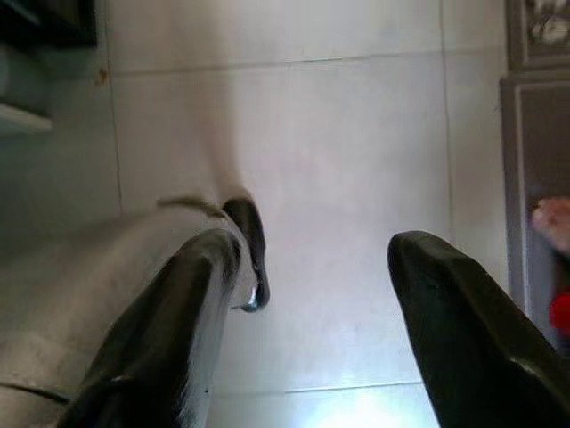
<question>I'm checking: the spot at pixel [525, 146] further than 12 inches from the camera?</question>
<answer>Yes.</answer>
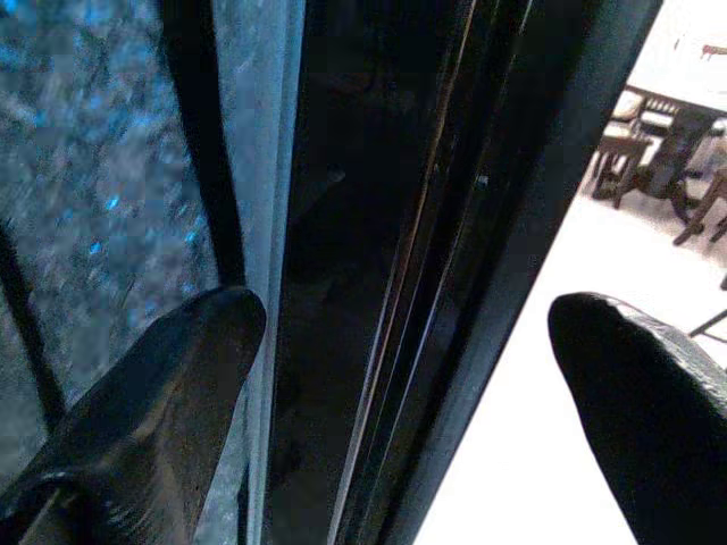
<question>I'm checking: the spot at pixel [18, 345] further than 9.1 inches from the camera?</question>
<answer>No.</answer>
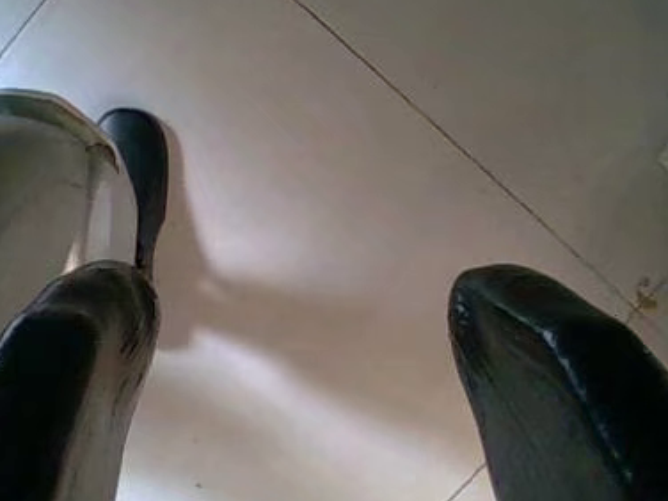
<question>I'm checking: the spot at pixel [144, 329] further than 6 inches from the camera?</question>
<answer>No.</answer>
